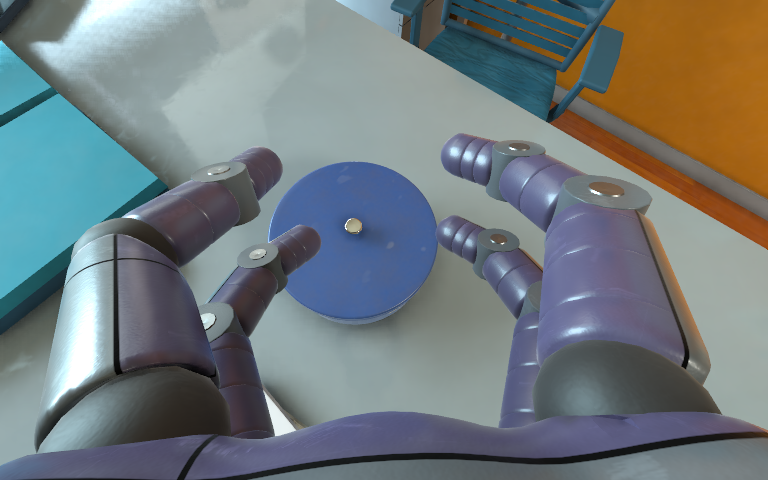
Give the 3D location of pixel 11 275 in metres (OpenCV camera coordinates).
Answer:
(-0.443, 0.042, 0.349)

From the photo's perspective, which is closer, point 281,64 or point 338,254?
point 338,254

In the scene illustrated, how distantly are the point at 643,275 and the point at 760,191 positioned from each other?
2.070 meters

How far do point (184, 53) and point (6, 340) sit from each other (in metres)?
0.520

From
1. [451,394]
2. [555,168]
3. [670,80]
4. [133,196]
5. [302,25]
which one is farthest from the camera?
[670,80]

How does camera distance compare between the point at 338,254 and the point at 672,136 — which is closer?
the point at 338,254

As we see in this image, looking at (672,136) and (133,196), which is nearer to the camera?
(133,196)

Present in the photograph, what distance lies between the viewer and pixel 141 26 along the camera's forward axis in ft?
1.882

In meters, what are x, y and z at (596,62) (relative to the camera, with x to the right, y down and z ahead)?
(0.531, -0.443, 0.734)

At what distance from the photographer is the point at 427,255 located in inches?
13.35

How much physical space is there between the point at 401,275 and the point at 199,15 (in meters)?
0.683

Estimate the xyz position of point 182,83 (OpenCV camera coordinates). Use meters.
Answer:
(-0.361, -0.281, 0.527)

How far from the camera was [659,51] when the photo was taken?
46.48 inches

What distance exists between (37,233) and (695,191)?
7.209 ft

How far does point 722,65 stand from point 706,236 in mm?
1180

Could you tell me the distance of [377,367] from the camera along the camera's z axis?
0.374 meters

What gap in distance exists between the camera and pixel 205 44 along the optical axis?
1.853ft

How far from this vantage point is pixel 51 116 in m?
0.434

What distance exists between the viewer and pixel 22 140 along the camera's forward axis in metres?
0.417

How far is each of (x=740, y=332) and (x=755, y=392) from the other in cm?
7.7

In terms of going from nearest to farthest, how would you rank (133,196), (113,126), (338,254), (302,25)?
(338,254)
(133,196)
(113,126)
(302,25)

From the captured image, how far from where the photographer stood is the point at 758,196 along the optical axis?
1318 mm

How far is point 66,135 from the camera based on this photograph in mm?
424
